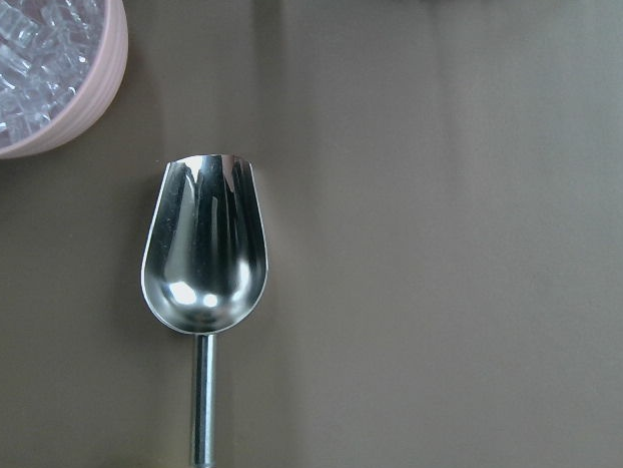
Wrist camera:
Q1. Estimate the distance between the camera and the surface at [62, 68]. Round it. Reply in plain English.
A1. The camera is 14 inches from the surface at [62, 68].

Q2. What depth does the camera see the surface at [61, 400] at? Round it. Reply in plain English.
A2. Close to 16 inches.

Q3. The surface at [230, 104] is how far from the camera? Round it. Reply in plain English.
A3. I'd estimate 16 inches.

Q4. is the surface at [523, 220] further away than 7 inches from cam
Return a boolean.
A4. True

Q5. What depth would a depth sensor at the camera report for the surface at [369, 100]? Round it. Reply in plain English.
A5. 15 inches, roughly.

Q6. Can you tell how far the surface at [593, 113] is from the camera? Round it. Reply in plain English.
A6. The camera is 15 inches from the surface at [593, 113].

